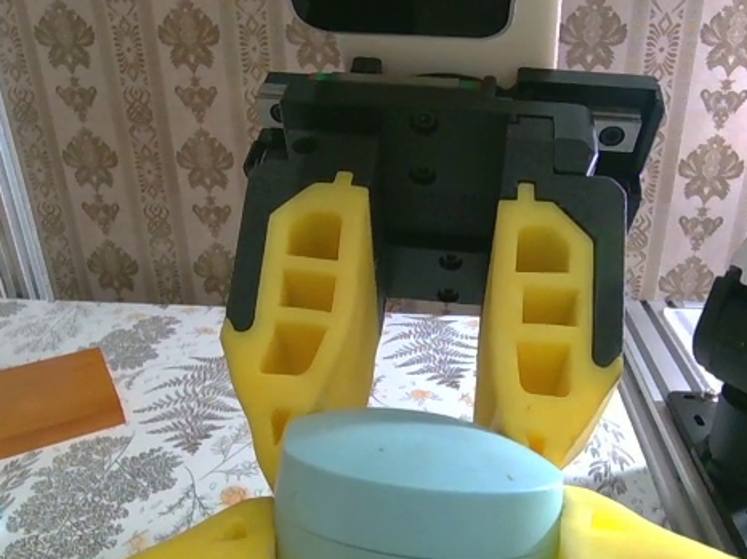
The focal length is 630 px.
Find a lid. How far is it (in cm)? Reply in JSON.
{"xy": [411, 484], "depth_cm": 7.0}
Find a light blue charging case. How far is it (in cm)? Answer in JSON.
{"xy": [419, 519], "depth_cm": 6.9}
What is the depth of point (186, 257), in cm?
77.5
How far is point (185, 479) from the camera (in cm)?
45.6
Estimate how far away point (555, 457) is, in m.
0.11
